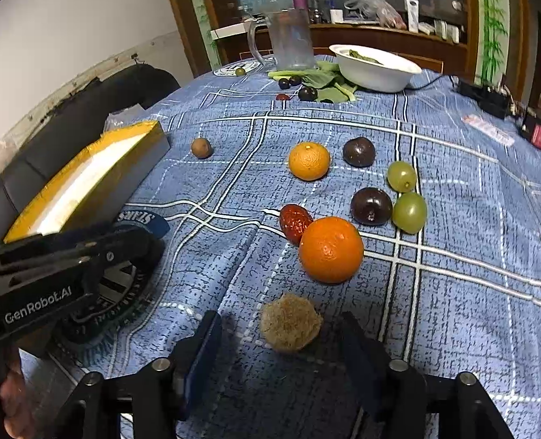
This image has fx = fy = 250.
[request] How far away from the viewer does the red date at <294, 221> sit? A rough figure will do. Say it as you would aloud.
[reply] one hundred fifty-two millimetres
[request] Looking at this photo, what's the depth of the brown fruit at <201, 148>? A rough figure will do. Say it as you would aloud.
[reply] two hundred fifty millimetres
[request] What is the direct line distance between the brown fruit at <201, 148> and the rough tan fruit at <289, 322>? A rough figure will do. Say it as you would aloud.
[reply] two hundred five millimetres
